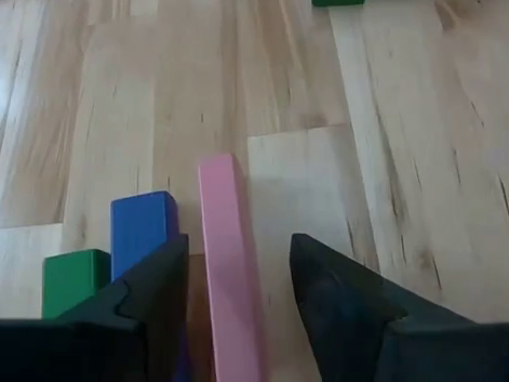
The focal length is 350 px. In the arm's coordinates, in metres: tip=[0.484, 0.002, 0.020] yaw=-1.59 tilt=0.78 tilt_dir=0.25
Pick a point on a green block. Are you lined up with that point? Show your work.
Green block: pixel (75, 276)
Where the gripper would land if lowered straight down: (257, 266)
Error right in the picture: about -0.069 m
Error up in the picture: about -0.003 m
Picture right, in the arm's axes = (cos(yaw), sin(yaw)) = (cos(-1.59), sin(-1.59)) = (-0.019, -1.000)
Picture up, in the arm's axes = (-sin(yaw), cos(yaw)) = (1.000, -0.019)
Move = error right * picture right + error up * picture up = -0.069 * (-0.019, -1.000) + (-0.003) * (1.000, -0.019) = (-0.002, 0.069) m
Target = tip + move = (0.484, 0.002) + (-0.002, 0.069) = (0.482, 0.071) m
Distance to move = sqrt((-0.002)^2 + 0.069^2) = 0.069 m
Lined up (within 0.02 m)? 0.069 >= 0.02, so no
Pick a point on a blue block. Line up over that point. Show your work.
Blue block: pixel (143, 223)
Where the gripper would land if lowered straight down: (257, 266)
Error right in the picture: about -0.041 m
Error up in the picture: about 0.016 m
Picture right, in the arm's axes = (cos(yaw), sin(yaw)) = (cos(-1.59), sin(-1.59)) = (-0.019, -1.000)
Picture up, in the arm's axes = (-sin(yaw), cos(yaw)) = (1.000, -0.019)
Move = error right * picture right + error up * picture up = -0.041 * (-0.019, -1.000) + 0.016 * (1.000, -0.019) = (0.017, 0.041) m
Target = tip + move = (0.484, 0.002) + (0.017, 0.041) = (0.501, 0.043) m
Distance to move = sqrt(0.017^2 + 0.041^2) = 0.044 m
Lined up already (within 0.02 m)? 0.044 >= 0.02, so no
